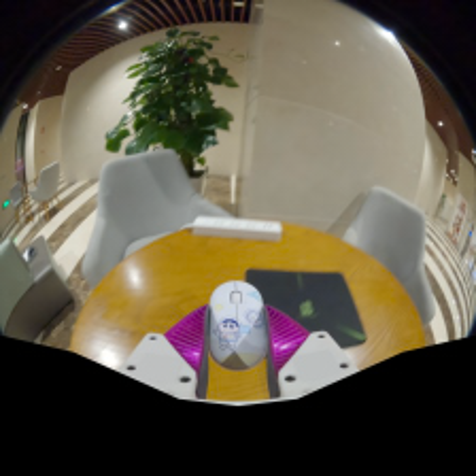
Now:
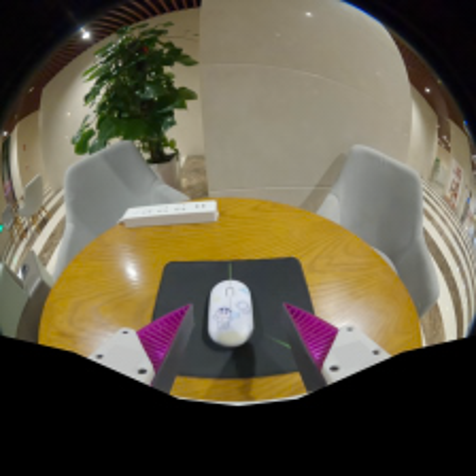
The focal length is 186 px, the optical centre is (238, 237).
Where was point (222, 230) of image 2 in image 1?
[284, 248]
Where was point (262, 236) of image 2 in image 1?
[314, 256]
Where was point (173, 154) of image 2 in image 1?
[202, 170]
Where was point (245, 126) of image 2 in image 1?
[287, 159]
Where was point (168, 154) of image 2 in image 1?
[198, 170]
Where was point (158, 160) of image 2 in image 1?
[191, 174]
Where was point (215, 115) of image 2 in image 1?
[264, 145]
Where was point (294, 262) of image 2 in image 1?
[339, 277]
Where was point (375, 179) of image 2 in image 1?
[388, 217]
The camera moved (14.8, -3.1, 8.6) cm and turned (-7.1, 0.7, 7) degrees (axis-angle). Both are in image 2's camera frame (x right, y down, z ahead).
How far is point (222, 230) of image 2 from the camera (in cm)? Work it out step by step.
In image 1: (284, 248)
Lens distortion: small
Corrected for the turn = (284, 248) rotated by (7.1, -0.7, -7) degrees = (281, 219)
Disparity in x = 281 - 222 = 59 px
Pixels from centre = 281 - 238 = 43 px
Depth = (focal length * move right - pixels from centre * move ahead) / disparity = (186 * 14.8 - 43 * 8.6) / 59 = (2752.8 - 369.8) / 59 = 2383 / 59 = 40.4 cm
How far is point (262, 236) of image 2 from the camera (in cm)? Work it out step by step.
In image 1: (314, 256)
Lens distortion: too large to triangulate
Depth ≈ 37.9 cm
